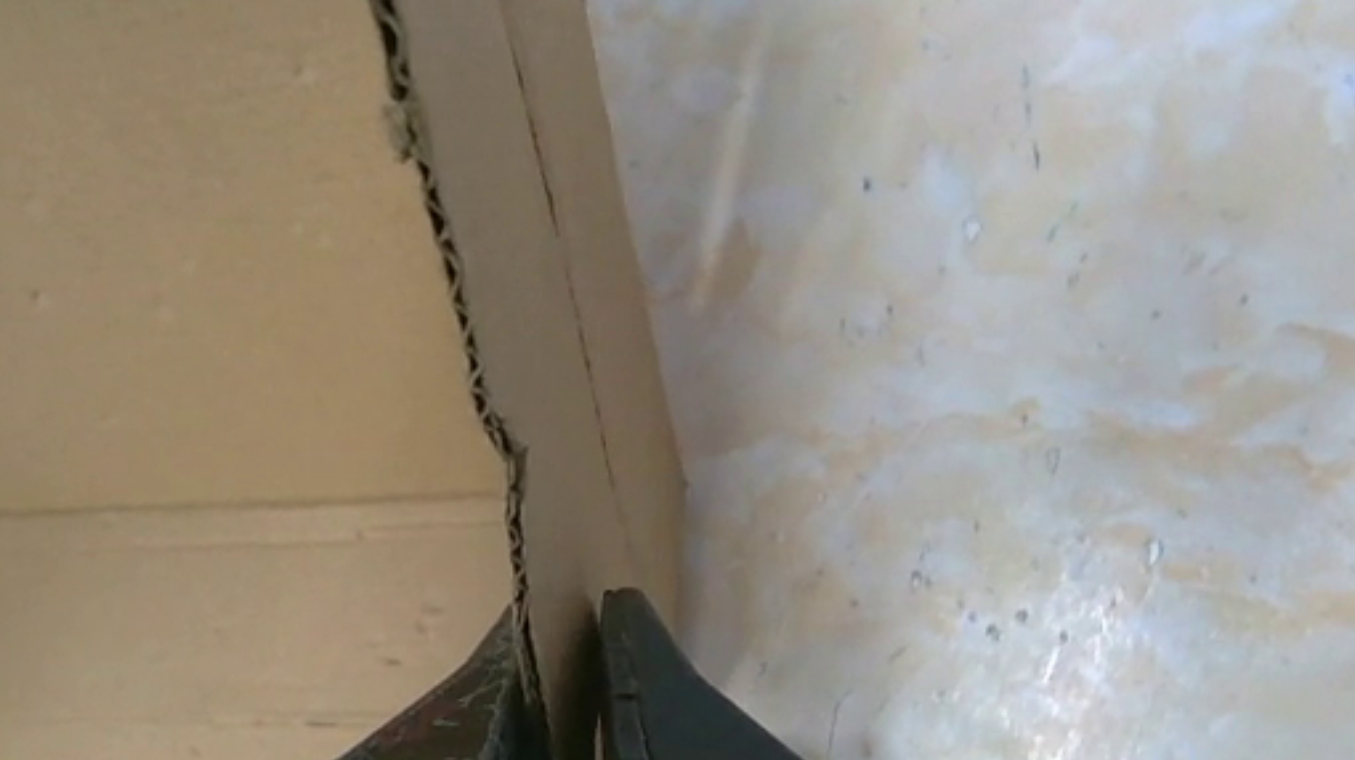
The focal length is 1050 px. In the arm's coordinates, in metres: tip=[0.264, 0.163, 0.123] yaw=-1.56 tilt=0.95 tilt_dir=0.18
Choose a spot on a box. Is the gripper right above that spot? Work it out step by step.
Box: pixel (131, 484)
Spot straight below the gripper: (682, 590)
Error right in the image ≈ -0.146 m
Error up in the image ≈ 0.027 m
Image right, in the arm's axes = (cos(yaw), sin(yaw)) = (cos(-1.56), sin(-1.56)) = (0.011, -1.000)
Image up, in the arm's axes = (-sin(yaw), cos(yaw)) = (1.000, 0.011)
Move = error right · image right + error up · image up = -0.146 · (0.011, -1.000) + 0.027 · (1.000, 0.011) = (0.025, 0.146) m
Target = tip + move = (0.264, 0.163) + (0.025, 0.146) = (0.289, 0.309) m
Distance to move = √(0.025² + 0.146²) = 0.148 m
Lined up (within 0.02 m)? 0.148 ≥ 0.02, so no
